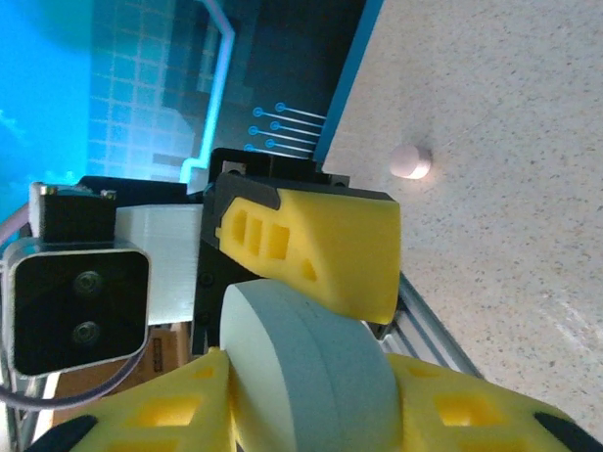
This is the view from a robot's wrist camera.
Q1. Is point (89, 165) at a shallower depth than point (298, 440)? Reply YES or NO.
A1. NO

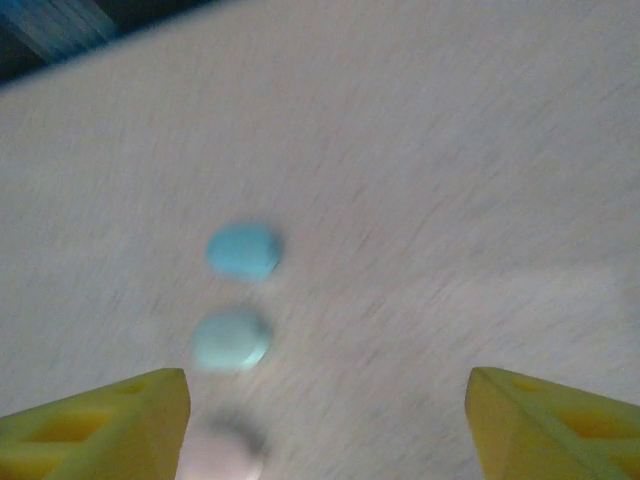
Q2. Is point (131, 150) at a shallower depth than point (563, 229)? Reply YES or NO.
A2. NO

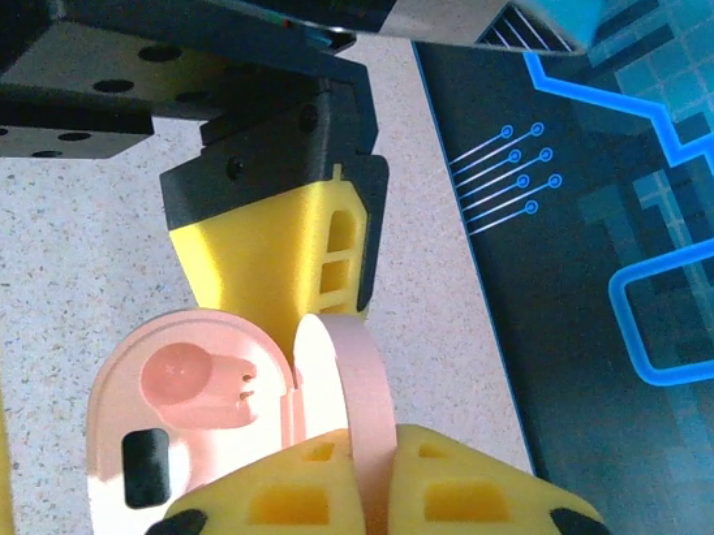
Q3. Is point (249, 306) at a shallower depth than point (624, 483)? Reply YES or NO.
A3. YES

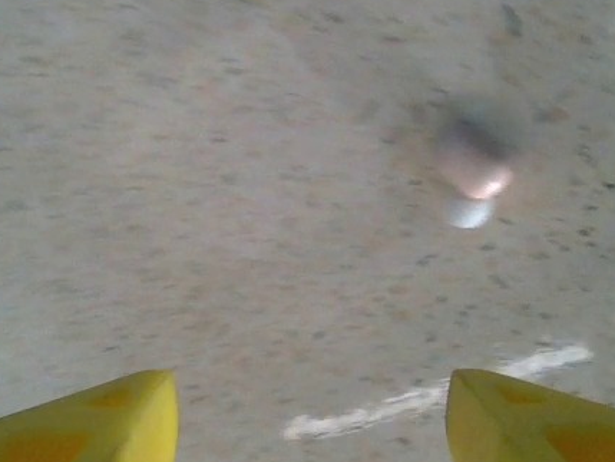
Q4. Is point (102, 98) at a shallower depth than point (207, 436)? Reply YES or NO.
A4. YES

